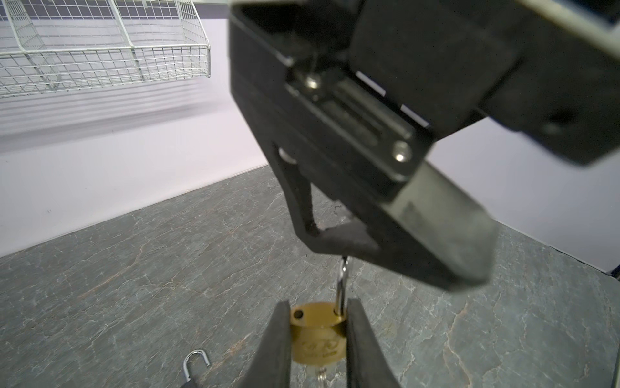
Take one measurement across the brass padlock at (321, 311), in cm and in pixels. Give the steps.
Real span ≈ 2.1 cm
Opposite edges: (291, 310), (345, 312)
Span in pixels = √((345 − 291)² + (312 − 310)²) = 54 px
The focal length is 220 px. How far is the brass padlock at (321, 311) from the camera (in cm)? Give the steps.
Distance = focal length × real span ÷ span in pixels = 220 × 2.1 ÷ 54 = 8.6 cm
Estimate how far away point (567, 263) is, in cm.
37.4
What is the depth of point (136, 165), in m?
0.508
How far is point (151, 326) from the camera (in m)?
0.304
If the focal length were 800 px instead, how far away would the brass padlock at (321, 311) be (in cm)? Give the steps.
Distance = focal length × real span ÷ span in pixels = 800 × 2.1 ÷ 54 = 31.1 cm
